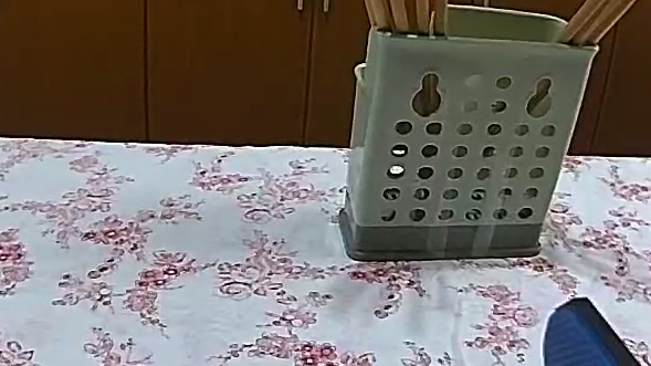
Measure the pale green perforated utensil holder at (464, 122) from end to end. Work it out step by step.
Actual size ≈ 15.4 cm
Opposite edges: (454, 258), (482, 8)
Size in the image = sqrt((482 - 454)^2 + (258 - 8)^2) = 252 px
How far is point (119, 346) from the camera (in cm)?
31.9
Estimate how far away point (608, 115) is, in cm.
166.7
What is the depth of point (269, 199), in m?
0.457
